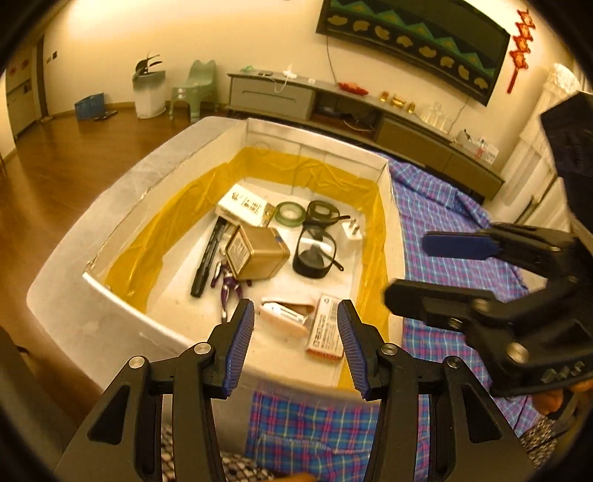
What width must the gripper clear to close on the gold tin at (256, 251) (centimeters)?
7.2 cm.
